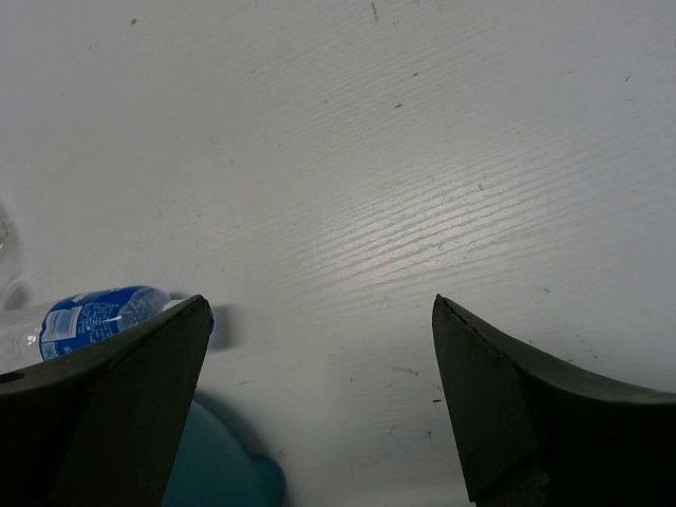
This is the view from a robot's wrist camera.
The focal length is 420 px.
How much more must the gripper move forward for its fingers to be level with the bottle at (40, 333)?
Approx. 5.5 cm
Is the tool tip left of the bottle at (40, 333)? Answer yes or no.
No
